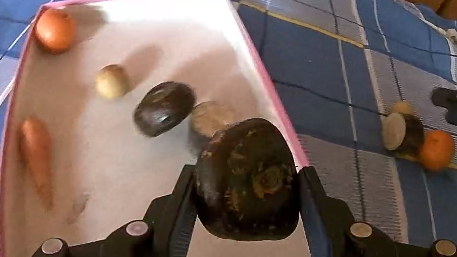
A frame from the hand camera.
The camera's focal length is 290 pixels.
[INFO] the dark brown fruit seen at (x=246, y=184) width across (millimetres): 38
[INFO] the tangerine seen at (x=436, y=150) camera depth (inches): 9
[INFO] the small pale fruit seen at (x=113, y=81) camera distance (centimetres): 20
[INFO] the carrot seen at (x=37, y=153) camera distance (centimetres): 15
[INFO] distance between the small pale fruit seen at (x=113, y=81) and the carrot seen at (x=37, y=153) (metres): 0.08
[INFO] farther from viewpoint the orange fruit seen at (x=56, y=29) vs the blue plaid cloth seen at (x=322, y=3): blue plaid cloth
